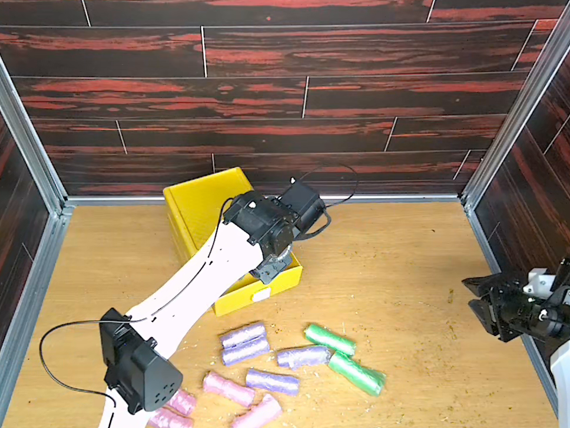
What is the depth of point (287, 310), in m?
1.01
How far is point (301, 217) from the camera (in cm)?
61.5
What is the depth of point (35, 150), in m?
1.09
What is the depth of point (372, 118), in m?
1.06
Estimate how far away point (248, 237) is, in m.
0.54
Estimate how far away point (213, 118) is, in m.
1.04
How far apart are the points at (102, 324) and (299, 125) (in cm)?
73.4
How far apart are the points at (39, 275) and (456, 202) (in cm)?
116.5
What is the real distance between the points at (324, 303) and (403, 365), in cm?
21.5
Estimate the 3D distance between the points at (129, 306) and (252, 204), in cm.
58.4
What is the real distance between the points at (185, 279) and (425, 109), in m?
0.80
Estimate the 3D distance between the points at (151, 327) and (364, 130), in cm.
79.7
